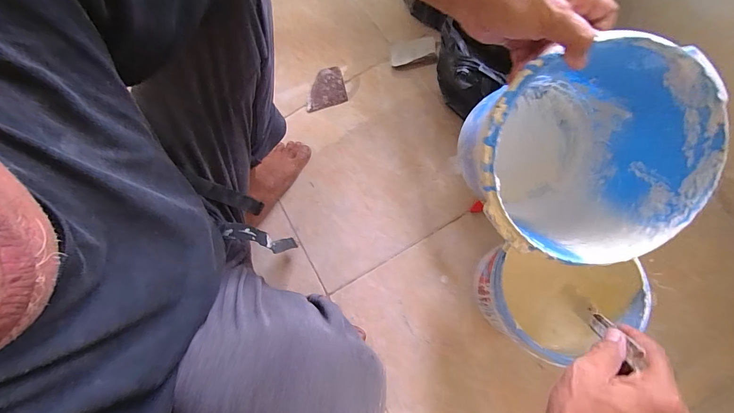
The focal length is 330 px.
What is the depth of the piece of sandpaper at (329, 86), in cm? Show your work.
Opposite edges: (306, 107), (347, 95)
Real size ≈ 9.6 cm
Apparent size = √((347 - 306)² + (107 - 95)²) = 43 px
Distance = focal length × real size / apparent size = 330 × 9.6 / 43 = 73.7 cm
